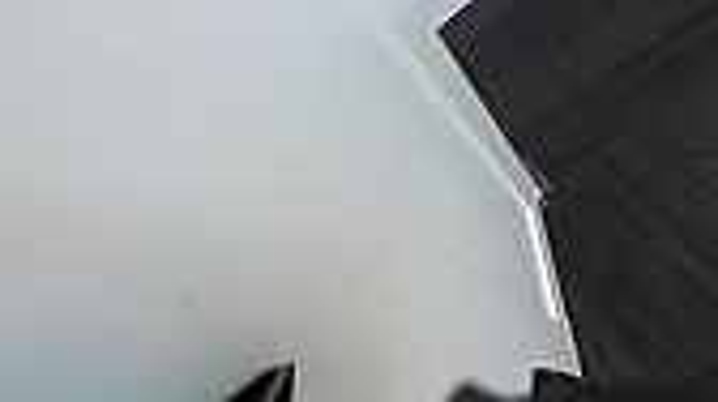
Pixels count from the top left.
Range to the surface at column 630, row 130?
=> 29.5 inches
Range to the surface at column 677, row 181?
=> 26.6 inches
Range to the surface at column 647, row 361?
=> 24.7 inches
Range to the surface at column 596, row 104?
=> 31.7 inches
Range to the surface at column 583, row 164?
=> 30.9 inches
Range to the surface at column 604, row 109?
=> 31.2 inches
